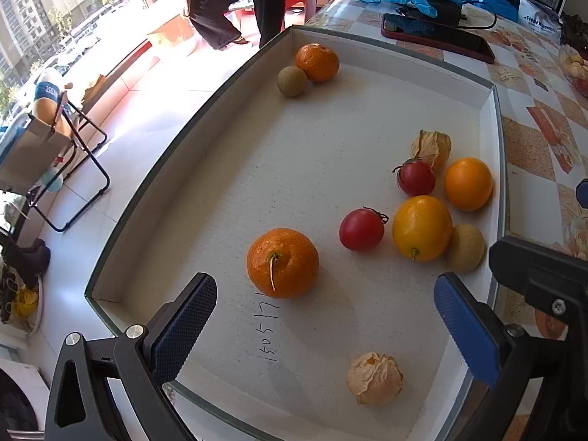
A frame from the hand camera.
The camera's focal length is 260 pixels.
<question>Between the tangerine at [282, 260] and the red tomato-looking fruit at [363, 228], which one has the shorter length in reality?</question>
<answer>The red tomato-looking fruit</answer>
<question>For the red tomato-looking fruit at [363, 228] to end up at the shallow white tray at [259, 161], does it shift right or left?</question>
<answer>Left</answer>
<question>Moving the shallow white tray at [259, 161] so it sits at the tangerine: farther from the camera, or closer to the camera?</question>
<answer>Closer</answer>
<question>To move the tangerine at [282, 260] onto the spot where the red tomato-looking fruit at [363, 228] is, which way and how far in camera left/right, up/down and forward/back?</question>
<answer>Right 3.7 cm, up 1.3 cm, forward 1.6 cm</answer>
<question>On the screen, to get to the tangerine, which vertical direction does the shallow white tray at [259, 161] need to take?</question>
<answer>Down</answer>
